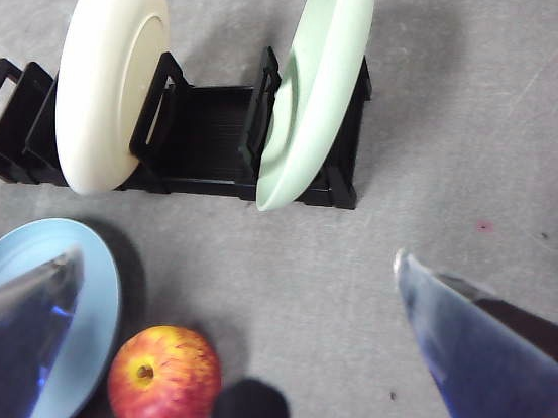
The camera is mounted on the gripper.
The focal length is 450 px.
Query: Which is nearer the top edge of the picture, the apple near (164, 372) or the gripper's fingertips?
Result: The gripper's fingertips are closer to the top edge than the apple near (164, 372).
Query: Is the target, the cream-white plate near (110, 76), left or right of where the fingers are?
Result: Left, that's it.
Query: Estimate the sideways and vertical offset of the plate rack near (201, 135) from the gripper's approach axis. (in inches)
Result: It's 2 inches to the left and 2 inches down.
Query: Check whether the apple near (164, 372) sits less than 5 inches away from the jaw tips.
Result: nope
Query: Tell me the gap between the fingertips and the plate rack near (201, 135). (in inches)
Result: About 13 inches.
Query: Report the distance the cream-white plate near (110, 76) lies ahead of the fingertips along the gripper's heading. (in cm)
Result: The cream-white plate near (110, 76): 20 centimeters.
